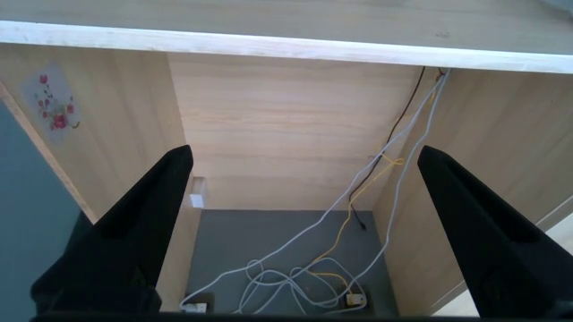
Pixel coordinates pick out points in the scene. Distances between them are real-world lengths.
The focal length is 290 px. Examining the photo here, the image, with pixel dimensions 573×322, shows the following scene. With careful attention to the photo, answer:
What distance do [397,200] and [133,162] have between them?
2.804 ft

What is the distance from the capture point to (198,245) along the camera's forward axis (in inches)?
44.75

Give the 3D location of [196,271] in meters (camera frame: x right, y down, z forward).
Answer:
(-0.333, 0.373, 1.078)

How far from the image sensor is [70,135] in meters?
0.37

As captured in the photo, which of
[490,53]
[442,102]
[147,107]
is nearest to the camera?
[490,53]

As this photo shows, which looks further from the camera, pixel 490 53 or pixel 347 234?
pixel 347 234

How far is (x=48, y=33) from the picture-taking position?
0.737 ft

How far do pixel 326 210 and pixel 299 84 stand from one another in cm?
60.9

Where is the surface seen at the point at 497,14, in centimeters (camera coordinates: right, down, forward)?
(23.7, -17.5, 34.6)

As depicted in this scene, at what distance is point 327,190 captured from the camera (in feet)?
3.89

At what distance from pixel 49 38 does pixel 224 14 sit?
135 millimetres

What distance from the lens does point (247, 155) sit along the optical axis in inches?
40.09

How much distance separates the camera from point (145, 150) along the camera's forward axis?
624 millimetres

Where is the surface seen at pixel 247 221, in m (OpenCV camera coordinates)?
(-0.169, 0.218, 1.217)

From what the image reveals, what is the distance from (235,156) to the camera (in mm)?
1021

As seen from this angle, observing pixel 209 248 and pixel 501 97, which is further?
pixel 209 248

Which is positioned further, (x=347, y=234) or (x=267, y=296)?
(x=347, y=234)

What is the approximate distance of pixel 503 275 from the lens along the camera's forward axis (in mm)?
83

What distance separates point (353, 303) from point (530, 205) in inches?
26.23

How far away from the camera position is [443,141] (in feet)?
2.71

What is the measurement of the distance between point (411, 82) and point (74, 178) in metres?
0.82

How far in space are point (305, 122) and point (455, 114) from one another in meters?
0.41

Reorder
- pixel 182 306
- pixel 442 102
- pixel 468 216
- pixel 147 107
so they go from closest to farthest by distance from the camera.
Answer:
1. pixel 468 216
2. pixel 147 107
3. pixel 442 102
4. pixel 182 306
